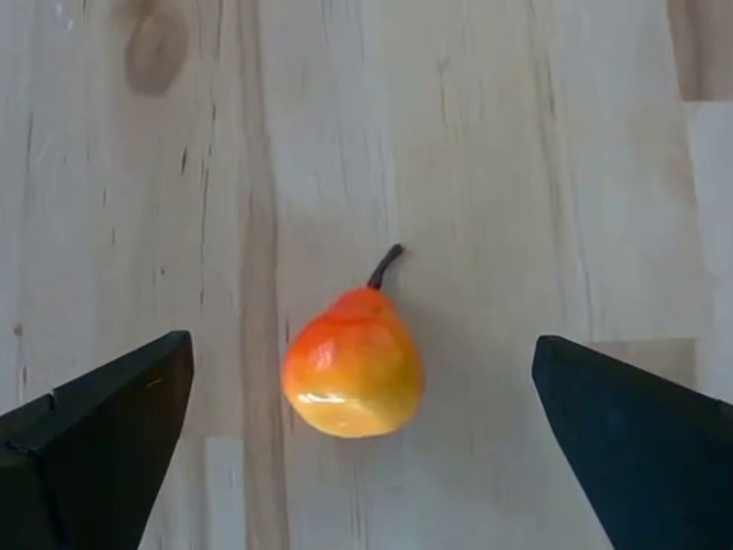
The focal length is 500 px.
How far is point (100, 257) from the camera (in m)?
0.13
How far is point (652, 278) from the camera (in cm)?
13.7
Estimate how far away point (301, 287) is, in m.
0.13
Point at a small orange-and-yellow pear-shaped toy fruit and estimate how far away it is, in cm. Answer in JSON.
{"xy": [351, 372], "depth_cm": 10.3}
